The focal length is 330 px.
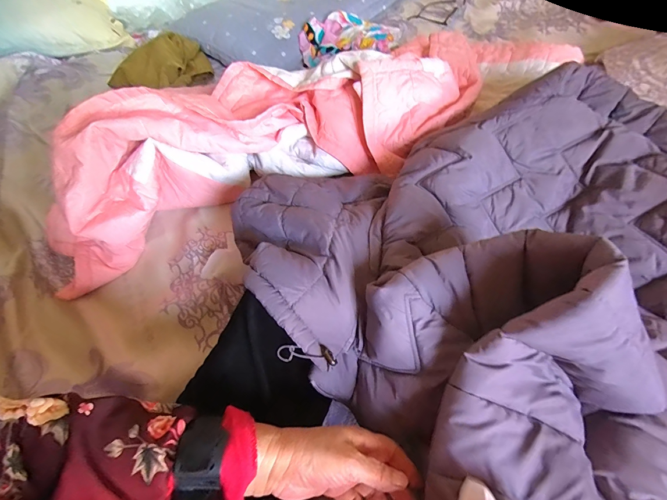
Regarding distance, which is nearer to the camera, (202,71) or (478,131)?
(478,131)

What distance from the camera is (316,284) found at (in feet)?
1.167

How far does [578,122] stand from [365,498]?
61.0 centimetres

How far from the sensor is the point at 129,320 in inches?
19.91

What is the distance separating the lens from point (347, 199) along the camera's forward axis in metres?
0.518

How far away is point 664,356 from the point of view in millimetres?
380

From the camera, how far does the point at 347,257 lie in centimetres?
38.4

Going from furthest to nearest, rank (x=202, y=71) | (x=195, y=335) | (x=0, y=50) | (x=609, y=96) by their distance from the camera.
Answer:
(x=0, y=50), (x=202, y=71), (x=609, y=96), (x=195, y=335)

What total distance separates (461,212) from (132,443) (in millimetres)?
458

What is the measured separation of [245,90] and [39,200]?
18.02 inches

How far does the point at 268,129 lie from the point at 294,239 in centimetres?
26.9

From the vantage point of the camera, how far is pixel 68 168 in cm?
49.2

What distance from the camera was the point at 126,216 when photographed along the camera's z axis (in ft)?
1.725

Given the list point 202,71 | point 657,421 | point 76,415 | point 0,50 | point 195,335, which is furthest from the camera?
point 0,50

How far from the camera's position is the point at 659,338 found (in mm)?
390

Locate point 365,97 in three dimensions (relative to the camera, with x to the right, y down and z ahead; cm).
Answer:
(5.7, -27.3, 58.3)

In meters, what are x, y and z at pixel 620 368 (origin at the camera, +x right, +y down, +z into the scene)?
(0.239, 0.099, 0.272)

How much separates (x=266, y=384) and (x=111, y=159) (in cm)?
45.1

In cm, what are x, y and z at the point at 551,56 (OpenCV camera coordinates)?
(45.6, -40.6, 68.3)

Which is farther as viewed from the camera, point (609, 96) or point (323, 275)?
point (609, 96)

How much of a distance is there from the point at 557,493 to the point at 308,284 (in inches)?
10.88

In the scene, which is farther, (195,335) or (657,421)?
(195,335)

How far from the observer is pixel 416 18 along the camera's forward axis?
38.13 inches
